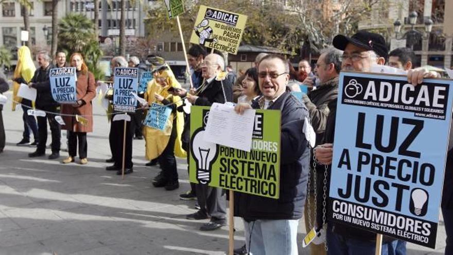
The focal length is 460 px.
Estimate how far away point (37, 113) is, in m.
8.70
